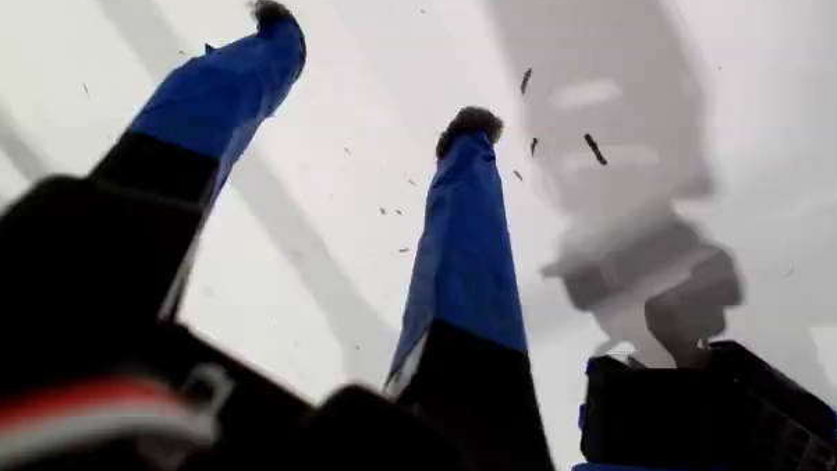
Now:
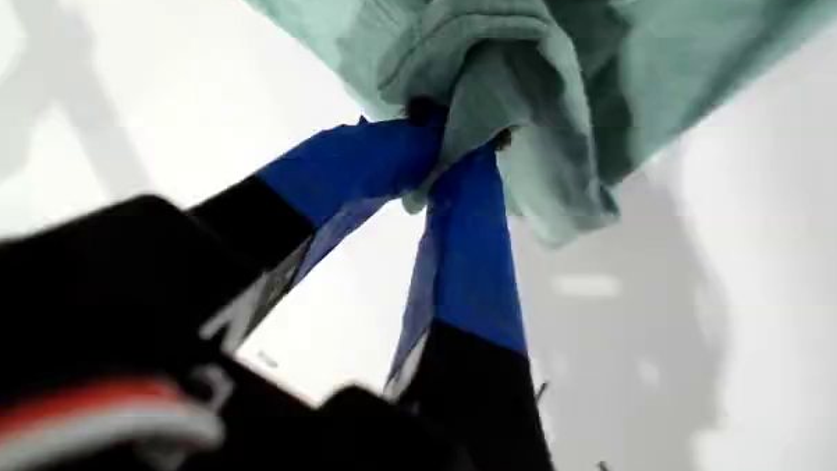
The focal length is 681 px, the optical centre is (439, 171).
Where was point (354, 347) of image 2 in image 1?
[368, 68]
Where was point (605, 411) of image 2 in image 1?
[644, 86]
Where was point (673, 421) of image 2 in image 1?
[720, 81]
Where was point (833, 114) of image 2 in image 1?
out of view
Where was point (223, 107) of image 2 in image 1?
out of view
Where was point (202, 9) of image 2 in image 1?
out of view
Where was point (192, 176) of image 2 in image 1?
out of view
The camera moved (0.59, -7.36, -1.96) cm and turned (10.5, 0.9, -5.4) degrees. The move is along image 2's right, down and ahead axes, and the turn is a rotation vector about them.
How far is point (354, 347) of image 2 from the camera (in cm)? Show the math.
Same point in image 1: (368, 68)
Lens distortion: small
Without the rotation = (368, 68) rotated by (-10.5, -0.9, 5.4) degrees = (362, 187)
Parallax in y = 187 - 347 = -160 px
Pixels from centre = 187 - 171 = 16 px
Depth = (focal length × move down - pixels from centre × move ahead) / parallax = (681 × (-7.36) - 16 × (-1.96)) / (-160) = (-5012.16 - (-31.36)) / (-160) = -4980.8 / (-160) = 31.1 cm
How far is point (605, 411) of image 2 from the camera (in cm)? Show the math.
Same point in image 1: (644, 86)
Lens distortion: small
Without the rotation = (644, 86) rotated by (-10.5, -0.9, 5.4) degrees = (633, 230)
Parallax in y = 230 - 411 = -181 px
Pixels from centre = 230 - 171 = 59 px
Depth = (focal length × move down - pixels from centre × move ahead) / parallax = (681 × (-7.36) - 59 × (-1.96)) / (-181) = (-5012.16 - (-115.64)) / (-181) = -4896.52 / (-181) = 27.1 cm
